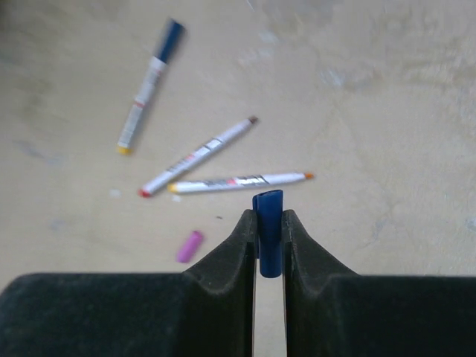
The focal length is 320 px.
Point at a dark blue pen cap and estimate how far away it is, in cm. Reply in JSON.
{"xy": [176, 29], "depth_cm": 30.8}
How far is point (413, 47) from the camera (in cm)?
26.3
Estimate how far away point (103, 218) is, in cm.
33.1
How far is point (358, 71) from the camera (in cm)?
27.3
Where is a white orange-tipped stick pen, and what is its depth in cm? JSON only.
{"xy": [240, 182], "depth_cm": 28.7}
